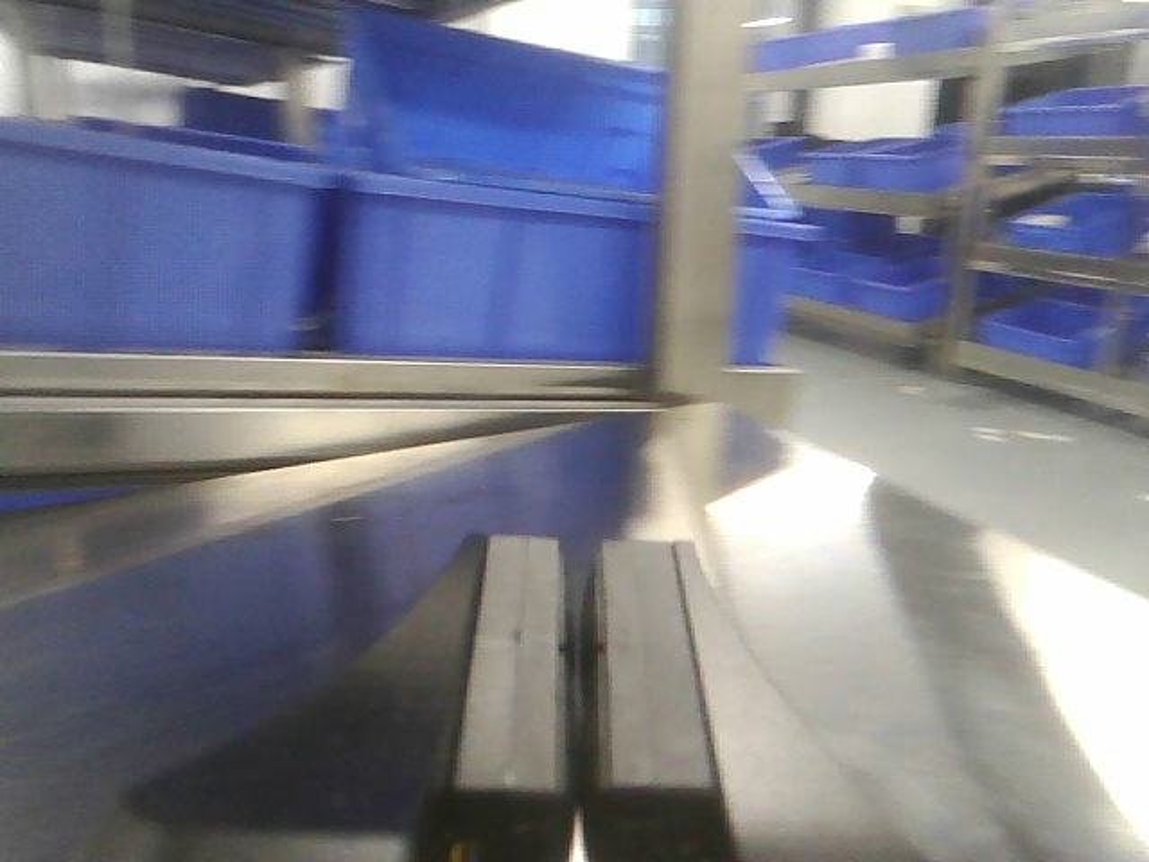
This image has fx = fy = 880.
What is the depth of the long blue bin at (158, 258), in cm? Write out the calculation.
Actual span: about 14.3 cm
Endpoints: (152, 346), (168, 144)
Span in the image = sqrt((168 - 152)^2 + (346 - 144)^2) = 203 px
Depth = focal length * actual span / span in the image = 880 * 14.3 / 203 = 62.0 cm
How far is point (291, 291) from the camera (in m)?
0.69
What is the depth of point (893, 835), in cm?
6.7
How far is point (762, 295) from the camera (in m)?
0.84
